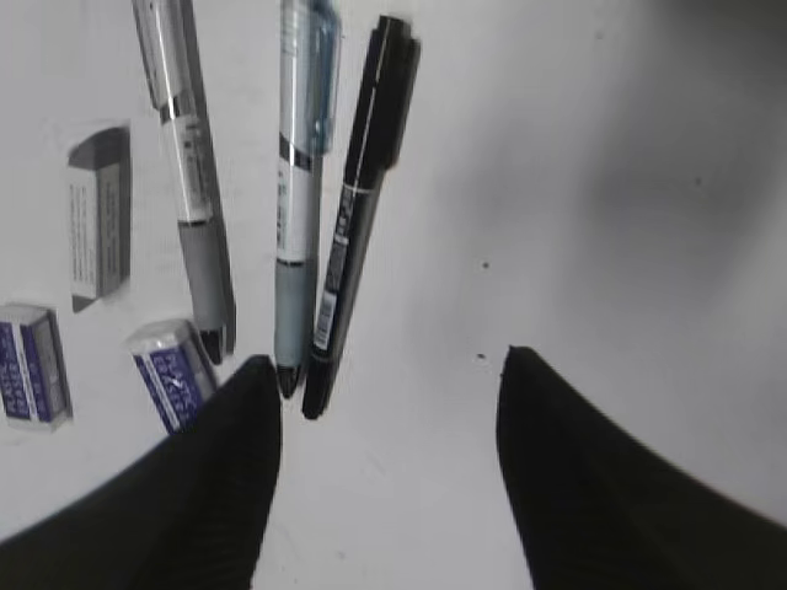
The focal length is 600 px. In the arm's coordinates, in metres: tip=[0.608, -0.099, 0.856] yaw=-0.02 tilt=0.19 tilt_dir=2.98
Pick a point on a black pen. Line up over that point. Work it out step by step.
Black pen: pixel (363, 198)
Where the gripper would land: (433, 252)
Gap right in the picture: about -0.021 m
Gap up in the picture: about 0.020 m
Picture right, in the arm's axes = (cos(yaw), sin(yaw)) = (cos(-0.02), sin(-0.02)) = (1.000, -0.020)
Picture up, in the arm's axes = (-sin(yaw), cos(yaw)) = (0.020, 1.000)
Move = gap right * picture right + gap up * picture up = -0.021 * (1.000, -0.020) + 0.020 * (0.020, 1.000) = (-0.021, 0.020) m
Target = tip + move = (0.608, -0.099) + (-0.021, 0.020) = (0.587, -0.079) m
Length of the move = sqrt((-0.021)^2 + 0.020^2) = 0.029 m
Lined up to begin with (within 0.02 m)? 0.029 >= 0.02, so no
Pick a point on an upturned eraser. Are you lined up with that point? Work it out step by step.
Upturned eraser: pixel (102, 215)
Where the gripper would land: (433, 252)
Gap right in the picture: about -0.105 m
Gap up in the picture: about 0.012 m
Picture right, in the arm's axes = (cos(yaw), sin(yaw)) = (cos(-0.02), sin(-0.02)) = (1.000, -0.020)
Picture up, in the arm's axes = (-sin(yaw), cos(yaw)) = (0.020, 1.000)
Move = gap right * picture right + gap up * picture up = -0.105 * (1.000, -0.020) + 0.012 * (0.020, 1.000) = (-0.105, 0.014) m
Target = tip + move = (0.608, -0.099) + (-0.105, 0.014) = (0.503, -0.085) m
Length of the move = sqrt((-0.105)^2 + 0.014^2) = 0.106 m
Lined up (within 0.02 m)? 0.106 >= 0.02, so no
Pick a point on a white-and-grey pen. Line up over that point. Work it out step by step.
White-and-grey pen: pixel (191, 172)
Where the gripper would land: (433, 252)
Gap right in the picture: about -0.076 m
Gap up in the picture: about 0.025 m
Picture right, in the arm's axes = (cos(yaw), sin(yaw)) = (cos(-0.02), sin(-0.02)) = (1.000, -0.020)
Picture up, in the arm's axes = (-sin(yaw), cos(yaw)) = (0.020, 1.000)
Move = gap right * picture right + gap up * picture up = -0.076 * (1.000, -0.020) + 0.025 * (0.020, 1.000) = (-0.075, 0.027) m
Target = tip + move = (0.608, -0.099) + (-0.075, 0.027) = (0.533, -0.072) m
Length of the move = sqrt((-0.075)^2 + 0.027^2) = 0.080 m
Lined up to begin with (within 0.02 m)? 0.080 >= 0.02, so no
